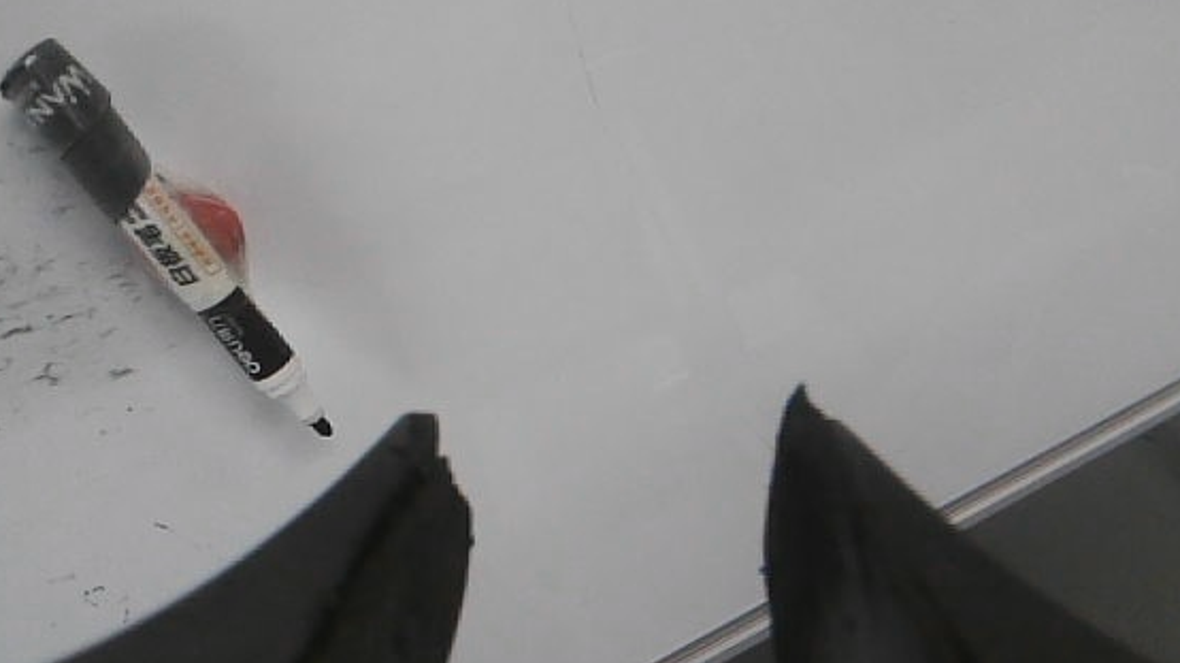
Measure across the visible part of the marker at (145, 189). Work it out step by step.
True size ≈ 11.0 cm
Opposite edges: (26, 56), (299, 360)
Size in the image = √((299 - 26)² + (360 - 56)²) = 409 px
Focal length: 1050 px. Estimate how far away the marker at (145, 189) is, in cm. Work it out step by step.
Depth = focal length · true size / size in the image = 1050 · 11.0 / 409 = 28.2 cm
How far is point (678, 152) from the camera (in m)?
0.358
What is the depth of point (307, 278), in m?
0.331
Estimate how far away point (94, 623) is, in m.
0.345
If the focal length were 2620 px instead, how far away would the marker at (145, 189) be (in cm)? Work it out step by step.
Depth = focal length · true size / size in the image = 2620 · 11.0 / 409 = 70.5 cm
